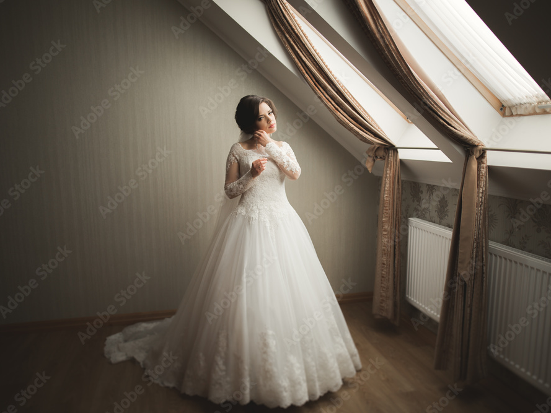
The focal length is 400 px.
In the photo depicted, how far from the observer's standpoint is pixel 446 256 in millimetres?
2422

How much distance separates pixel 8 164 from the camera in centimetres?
272

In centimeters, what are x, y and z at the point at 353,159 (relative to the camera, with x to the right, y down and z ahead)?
(62, -38, 323)

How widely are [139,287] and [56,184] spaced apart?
0.95 m

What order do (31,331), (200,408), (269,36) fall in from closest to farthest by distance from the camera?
1. (200,408)
2. (269,36)
3. (31,331)

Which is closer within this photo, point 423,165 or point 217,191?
point 423,165

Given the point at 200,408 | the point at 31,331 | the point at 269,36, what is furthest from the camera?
the point at 31,331

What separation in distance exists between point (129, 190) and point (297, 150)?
128 cm

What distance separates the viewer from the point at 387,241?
271 cm

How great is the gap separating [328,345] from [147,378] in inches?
41.9

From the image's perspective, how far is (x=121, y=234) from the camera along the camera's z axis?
2936mm

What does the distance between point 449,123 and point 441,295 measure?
1.15 metres

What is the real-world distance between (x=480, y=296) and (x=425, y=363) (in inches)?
27.0

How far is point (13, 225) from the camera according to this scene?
9.15 feet

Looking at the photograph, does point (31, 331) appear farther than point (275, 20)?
Yes

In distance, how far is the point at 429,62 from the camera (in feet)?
6.70

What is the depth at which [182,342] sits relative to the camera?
89.4 inches

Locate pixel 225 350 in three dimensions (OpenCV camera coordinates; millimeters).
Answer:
(-249, 713, 1997)

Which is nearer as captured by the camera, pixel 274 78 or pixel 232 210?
pixel 232 210

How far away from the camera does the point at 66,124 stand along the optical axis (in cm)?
274

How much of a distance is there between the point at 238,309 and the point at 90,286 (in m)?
1.51

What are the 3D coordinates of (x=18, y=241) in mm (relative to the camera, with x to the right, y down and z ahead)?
(-1807, 244, 2811)

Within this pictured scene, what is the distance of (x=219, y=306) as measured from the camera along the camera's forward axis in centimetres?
208
